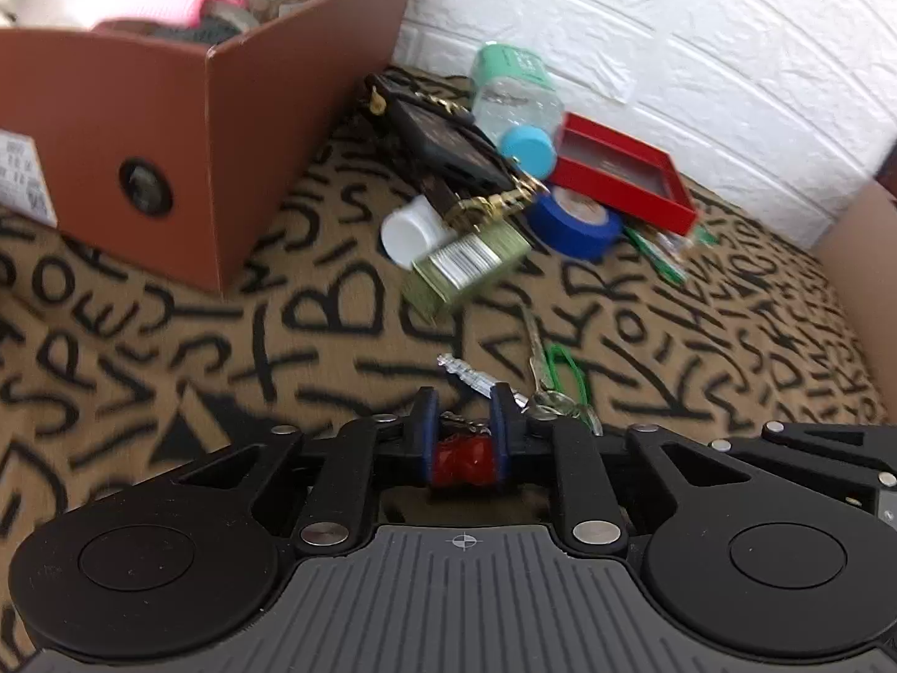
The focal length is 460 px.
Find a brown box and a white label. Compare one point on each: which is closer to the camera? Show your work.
Brown box: pixel (230, 121), depth: about 12.7 cm
White label: pixel (464, 260), depth: about 19.8 cm
Compare the depths: 12.7 < 19.8
Closer to the camera: brown box
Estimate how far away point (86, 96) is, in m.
0.109
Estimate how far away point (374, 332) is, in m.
0.186
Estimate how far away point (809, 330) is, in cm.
29.6
